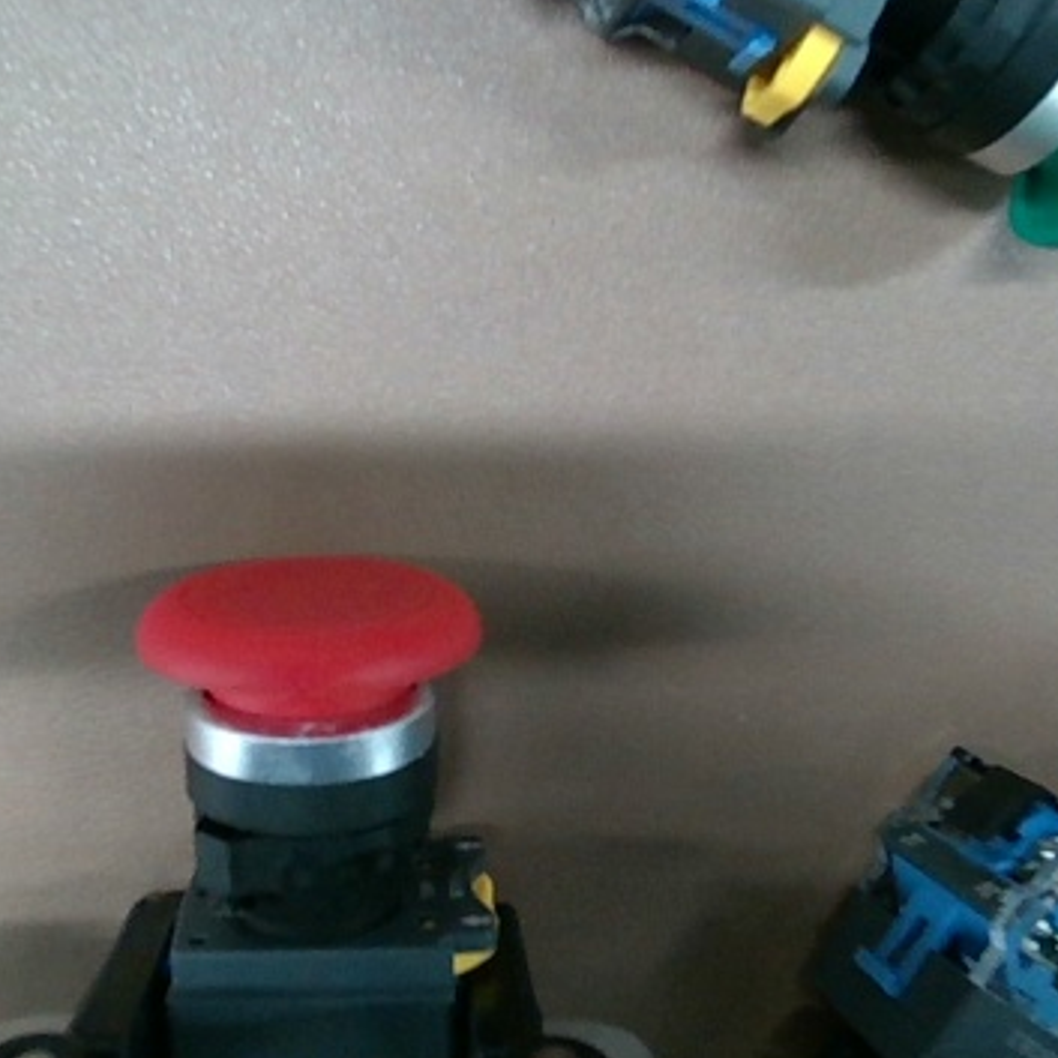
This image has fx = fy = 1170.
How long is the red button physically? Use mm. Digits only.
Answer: 38
